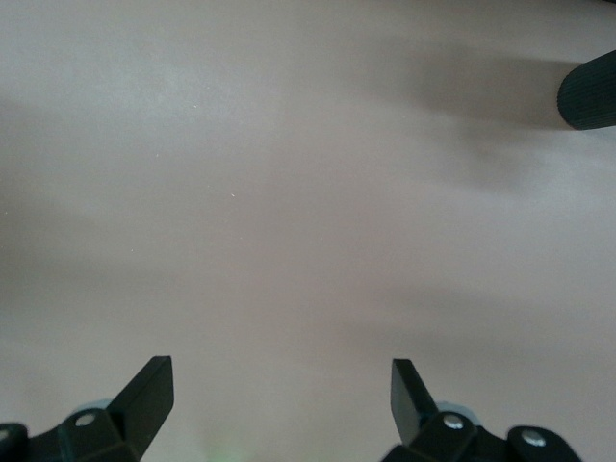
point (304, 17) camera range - 0.541 meters
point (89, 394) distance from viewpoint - 0.644 meters
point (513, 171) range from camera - 0.568 meters
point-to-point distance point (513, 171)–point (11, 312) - 0.850 meters
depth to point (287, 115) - 0.562 meters
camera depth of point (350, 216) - 0.584 meters
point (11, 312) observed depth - 0.623 meters
